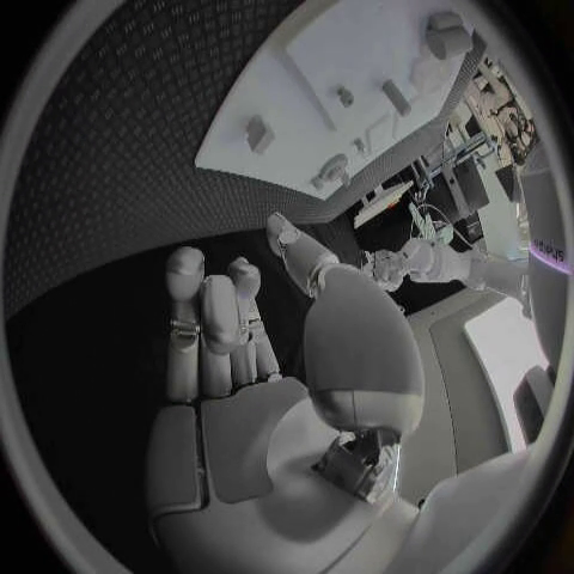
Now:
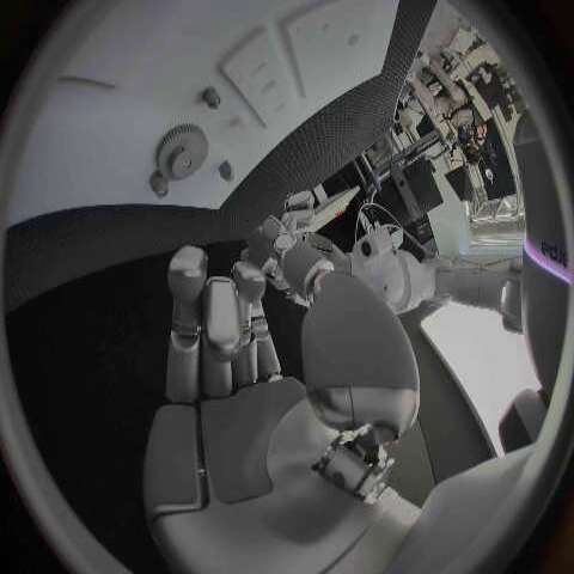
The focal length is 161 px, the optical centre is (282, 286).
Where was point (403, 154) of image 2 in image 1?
[453, 153]
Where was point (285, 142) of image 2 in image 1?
[374, 160]
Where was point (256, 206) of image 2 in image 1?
[341, 199]
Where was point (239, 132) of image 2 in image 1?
[358, 157]
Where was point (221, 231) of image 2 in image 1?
[315, 216]
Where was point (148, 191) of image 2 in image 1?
[306, 184]
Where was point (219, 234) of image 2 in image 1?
[312, 218]
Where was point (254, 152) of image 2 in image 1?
[358, 167]
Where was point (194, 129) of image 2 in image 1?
[342, 156]
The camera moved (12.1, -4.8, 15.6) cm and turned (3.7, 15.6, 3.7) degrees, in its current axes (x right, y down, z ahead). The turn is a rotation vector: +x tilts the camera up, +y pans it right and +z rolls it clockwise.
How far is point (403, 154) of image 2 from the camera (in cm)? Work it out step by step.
Same point in image 1: (453, 153)
Lens distortion: too large to triangulate
Depth by eye: about 75.1 cm
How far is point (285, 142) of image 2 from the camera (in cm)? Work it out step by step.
Same point in image 1: (374, 160)
Lens distortion: too large to triangulate
Depth by eye: about 24.8 cm
